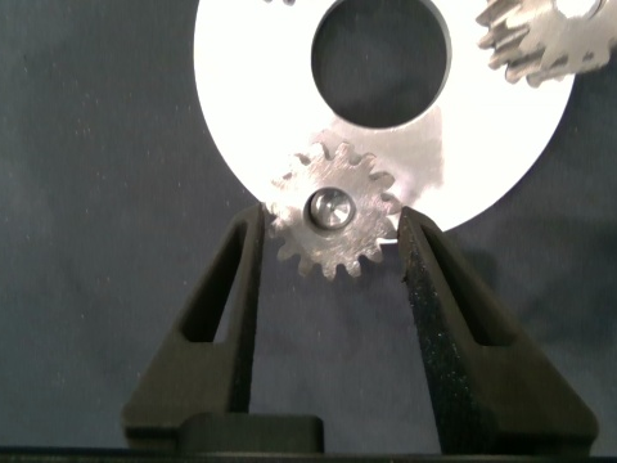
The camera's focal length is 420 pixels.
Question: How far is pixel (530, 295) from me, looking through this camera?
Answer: The depth is 17.6 cm.

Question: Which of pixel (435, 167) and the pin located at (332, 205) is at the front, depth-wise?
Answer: That's the pin located at (332, 205).

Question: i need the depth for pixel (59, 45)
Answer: 15.9 cm.

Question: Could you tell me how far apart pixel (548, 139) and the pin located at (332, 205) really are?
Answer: My estimate is 8.7 cm.

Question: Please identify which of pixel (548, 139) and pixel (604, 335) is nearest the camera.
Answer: Pixel (548, 139) is nearer.

